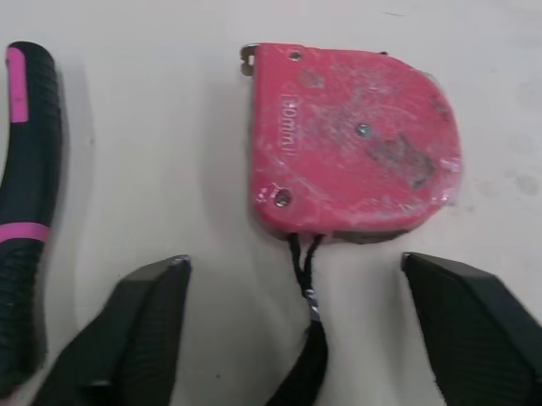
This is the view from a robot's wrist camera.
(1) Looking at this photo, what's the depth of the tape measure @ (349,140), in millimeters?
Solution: Approximately 105 mm.
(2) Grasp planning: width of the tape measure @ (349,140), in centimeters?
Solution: Around 6.1 cm across.
